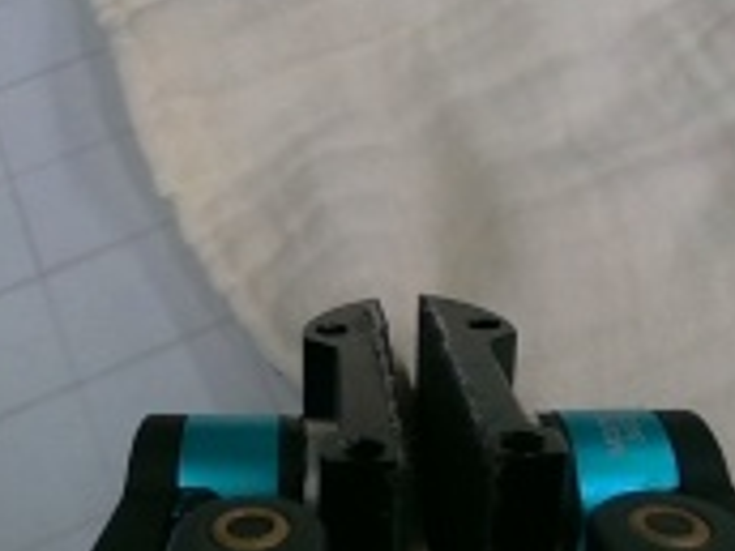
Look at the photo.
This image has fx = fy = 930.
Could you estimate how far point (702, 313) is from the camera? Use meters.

Depth: 0.125 meters.

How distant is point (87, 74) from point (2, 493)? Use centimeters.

About 7.3 centimeters apart.

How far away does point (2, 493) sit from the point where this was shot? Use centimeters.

Depth: 11.7 centimeters.

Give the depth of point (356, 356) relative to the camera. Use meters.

Close to 0.093 meters.

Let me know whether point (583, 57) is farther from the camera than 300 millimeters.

No

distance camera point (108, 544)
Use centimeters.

Roughly 7.4 centimeters from the viewpoint.

